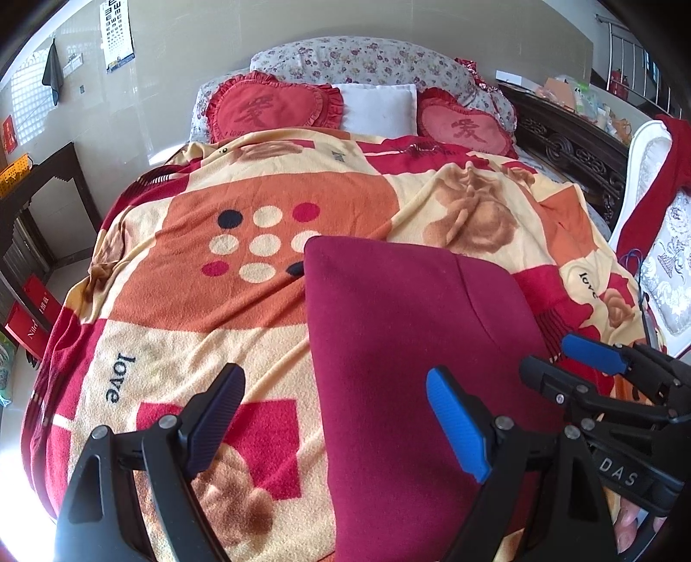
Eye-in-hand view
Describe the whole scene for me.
A bed is covered with a colorful patterned blanket, and a piece of maroon fabric is laid out on top of it. Red heart-shaped pillows and a white pillow rest at the head of the bed, against a floral-covered headboard. Black gripper jaws with blue pads reach in from the bottom, and another gripper is visible at the right.

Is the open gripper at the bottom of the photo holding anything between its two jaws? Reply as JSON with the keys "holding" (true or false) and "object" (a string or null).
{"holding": false, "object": null}

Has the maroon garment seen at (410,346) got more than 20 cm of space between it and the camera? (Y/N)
N

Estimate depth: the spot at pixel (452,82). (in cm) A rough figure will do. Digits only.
71

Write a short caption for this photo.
Maroon fabric on a patterned bed

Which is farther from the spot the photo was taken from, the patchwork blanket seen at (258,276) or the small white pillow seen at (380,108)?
small white pillow

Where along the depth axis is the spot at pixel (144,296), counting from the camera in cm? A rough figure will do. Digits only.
24

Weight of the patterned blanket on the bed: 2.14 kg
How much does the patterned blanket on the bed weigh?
2.14 kg

